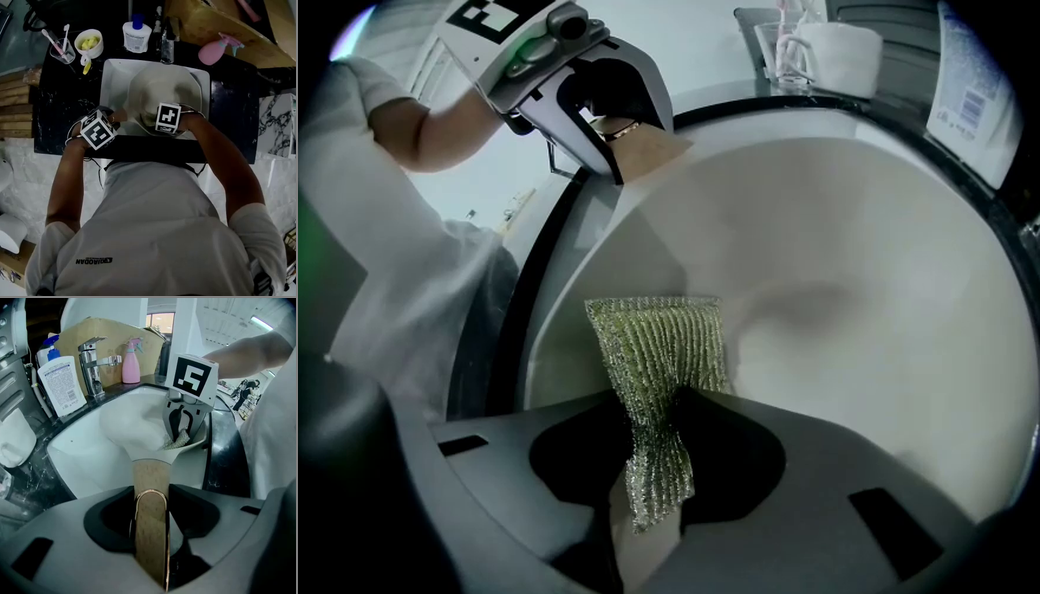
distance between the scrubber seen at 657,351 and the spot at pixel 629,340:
17 mm
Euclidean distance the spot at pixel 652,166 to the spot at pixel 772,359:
155 mm
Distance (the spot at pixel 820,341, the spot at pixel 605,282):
152 mm
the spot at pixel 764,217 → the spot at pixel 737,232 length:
23 mm
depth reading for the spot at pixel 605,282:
88 mm
